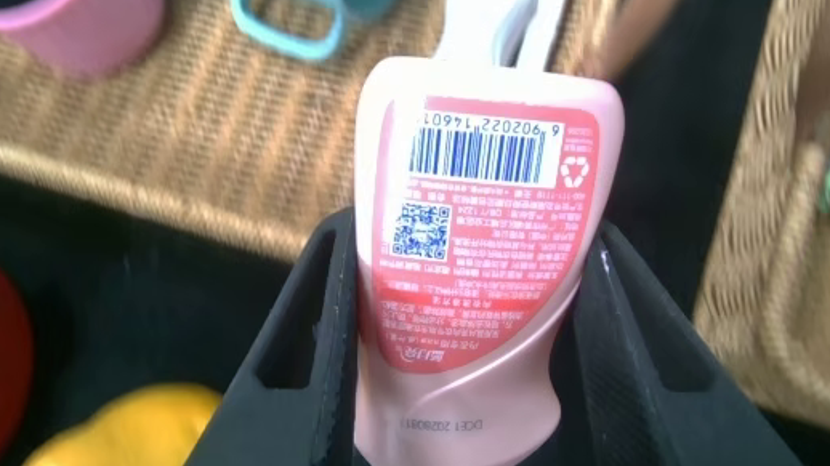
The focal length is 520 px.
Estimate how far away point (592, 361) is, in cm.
10.1
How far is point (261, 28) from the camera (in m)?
0.27
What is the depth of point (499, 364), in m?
0.11
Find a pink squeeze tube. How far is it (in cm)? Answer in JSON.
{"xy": [489, 140], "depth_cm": 9.2}
